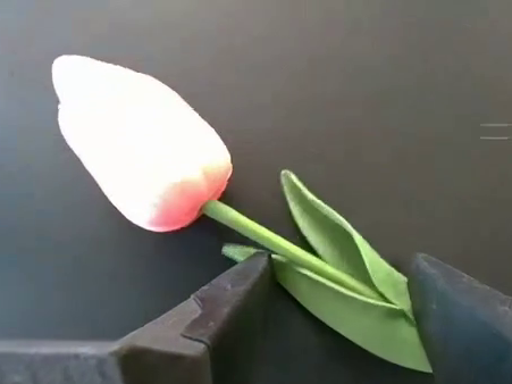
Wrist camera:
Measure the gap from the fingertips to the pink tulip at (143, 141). roughly 0.065 metres
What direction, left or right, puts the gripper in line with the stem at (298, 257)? Easy: left.
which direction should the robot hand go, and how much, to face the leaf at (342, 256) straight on About 0.001 metres to the left and 0.008 metres up.
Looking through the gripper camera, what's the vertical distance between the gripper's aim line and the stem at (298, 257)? Target offset 0.009 metres up.
